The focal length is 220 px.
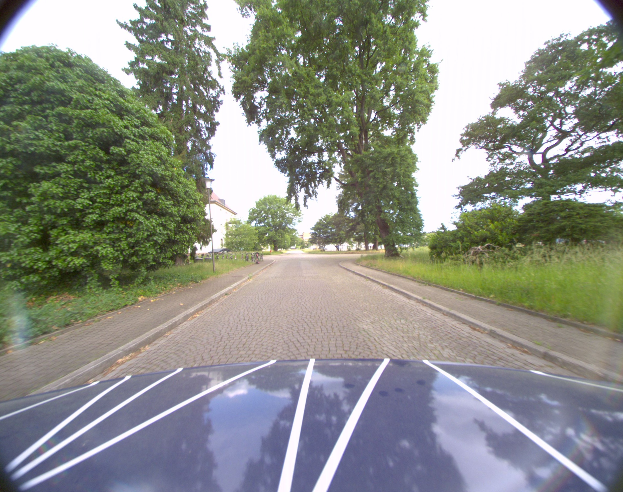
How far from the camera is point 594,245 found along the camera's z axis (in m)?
9.12

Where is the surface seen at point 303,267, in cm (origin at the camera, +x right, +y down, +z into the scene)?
(-65, 175, 1826)

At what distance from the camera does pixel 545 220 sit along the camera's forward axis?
1055 centimetres

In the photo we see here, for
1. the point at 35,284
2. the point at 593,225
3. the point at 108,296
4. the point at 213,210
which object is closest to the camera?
the point at 35,284

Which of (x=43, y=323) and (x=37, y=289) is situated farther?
(x=37, y=289)

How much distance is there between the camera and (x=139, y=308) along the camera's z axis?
20.1ft

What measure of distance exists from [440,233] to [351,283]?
8.13 metres

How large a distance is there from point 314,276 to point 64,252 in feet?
32.1

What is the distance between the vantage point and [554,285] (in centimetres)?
537

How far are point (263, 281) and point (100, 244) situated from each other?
6.83 meters

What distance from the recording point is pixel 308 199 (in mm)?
29601

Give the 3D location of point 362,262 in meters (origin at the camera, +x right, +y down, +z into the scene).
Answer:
(4.25, 1.41, 18.37)

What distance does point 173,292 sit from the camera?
8.09 m

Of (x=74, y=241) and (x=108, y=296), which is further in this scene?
(x=108, y=296)

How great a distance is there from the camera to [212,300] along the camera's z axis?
23.6 feet

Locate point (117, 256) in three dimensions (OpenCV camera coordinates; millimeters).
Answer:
(-5391, 287, 6168)

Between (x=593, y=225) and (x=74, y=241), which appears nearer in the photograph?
(x=74, y=241)

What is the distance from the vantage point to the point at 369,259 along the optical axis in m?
20.2

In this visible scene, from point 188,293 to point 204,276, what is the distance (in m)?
3.01

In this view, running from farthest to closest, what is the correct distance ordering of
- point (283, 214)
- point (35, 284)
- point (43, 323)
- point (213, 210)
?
1. point (283, 214)
2. point (213, 210)
3. point (35, 284)
4. point (43, 323)

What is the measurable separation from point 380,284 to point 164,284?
27.5 ft

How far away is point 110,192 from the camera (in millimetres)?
5722

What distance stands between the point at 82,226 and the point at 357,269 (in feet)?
42.9
